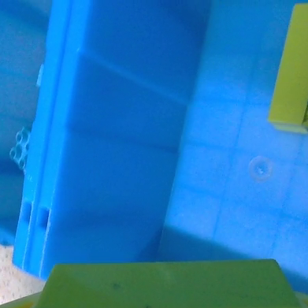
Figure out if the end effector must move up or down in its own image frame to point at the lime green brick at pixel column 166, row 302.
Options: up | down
up
